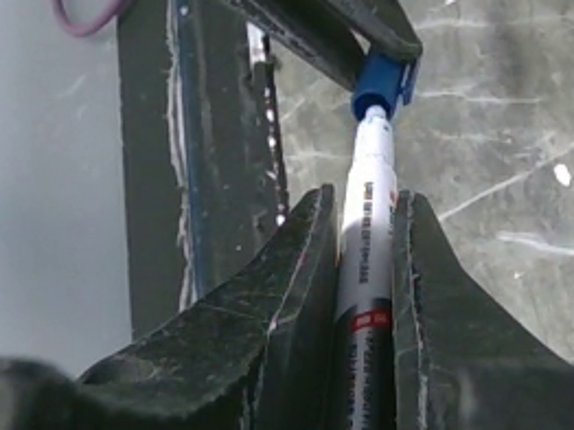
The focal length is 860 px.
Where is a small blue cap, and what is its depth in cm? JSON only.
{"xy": [388, 80], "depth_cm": 21.3}
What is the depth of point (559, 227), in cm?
28.9
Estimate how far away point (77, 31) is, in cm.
53.2
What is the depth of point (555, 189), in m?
0.29
